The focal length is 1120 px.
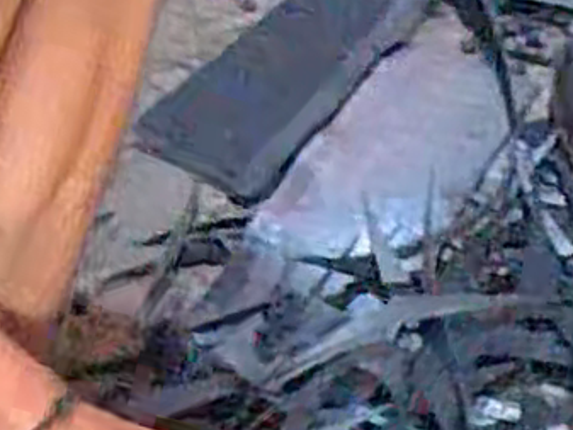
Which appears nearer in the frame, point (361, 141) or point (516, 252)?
point (516, 252)

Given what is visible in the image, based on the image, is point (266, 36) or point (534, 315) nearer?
point (534, 315)

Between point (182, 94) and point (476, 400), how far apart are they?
291mm

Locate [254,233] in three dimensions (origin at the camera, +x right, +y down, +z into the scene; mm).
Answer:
(-18, 11, 648)

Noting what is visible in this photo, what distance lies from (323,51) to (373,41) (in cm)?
3.3

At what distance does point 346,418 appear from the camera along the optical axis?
1.824ft

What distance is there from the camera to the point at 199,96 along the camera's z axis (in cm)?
73.6

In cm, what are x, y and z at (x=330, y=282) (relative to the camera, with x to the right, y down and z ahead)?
(2.4, 3.7, 60.3)

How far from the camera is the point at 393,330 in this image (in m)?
0.58

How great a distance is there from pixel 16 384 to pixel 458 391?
273 millimetres

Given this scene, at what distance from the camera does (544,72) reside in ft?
2.32

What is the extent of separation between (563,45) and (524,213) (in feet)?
0.45

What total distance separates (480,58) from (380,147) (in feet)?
0.33

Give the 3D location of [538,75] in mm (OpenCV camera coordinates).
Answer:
(160, -89, 706)

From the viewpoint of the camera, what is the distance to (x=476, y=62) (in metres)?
0.73

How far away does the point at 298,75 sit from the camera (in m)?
0.74

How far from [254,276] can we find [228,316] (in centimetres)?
3.0

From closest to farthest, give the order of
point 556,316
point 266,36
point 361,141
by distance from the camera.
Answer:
1. point 556,316
2. point 361,141
3. point 266,36

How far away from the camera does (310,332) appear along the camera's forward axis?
0.59 meters

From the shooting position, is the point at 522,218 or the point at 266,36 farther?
the point at 266,36

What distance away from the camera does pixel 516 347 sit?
585mm

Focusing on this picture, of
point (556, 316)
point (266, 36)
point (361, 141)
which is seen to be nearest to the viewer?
point (556, 316)

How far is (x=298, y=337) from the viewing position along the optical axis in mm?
588
